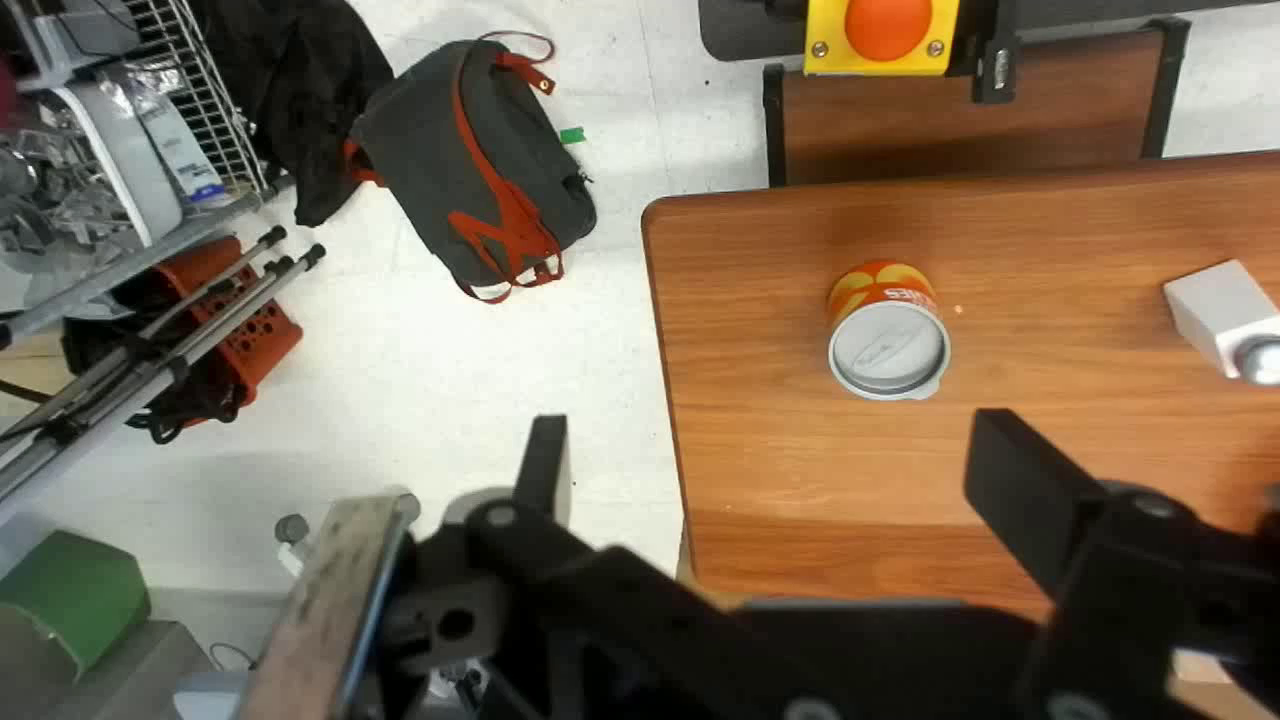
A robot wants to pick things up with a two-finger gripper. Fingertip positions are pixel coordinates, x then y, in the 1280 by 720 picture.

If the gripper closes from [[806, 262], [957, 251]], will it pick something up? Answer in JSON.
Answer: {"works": false, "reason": "slips"}

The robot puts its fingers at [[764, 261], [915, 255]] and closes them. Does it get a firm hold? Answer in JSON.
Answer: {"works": false, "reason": "slips"}

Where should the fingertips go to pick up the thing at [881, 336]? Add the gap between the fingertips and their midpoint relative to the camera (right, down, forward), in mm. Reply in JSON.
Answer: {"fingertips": [[810, 333], [961, 312]], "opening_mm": 87, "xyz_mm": [144, -24, 441]}

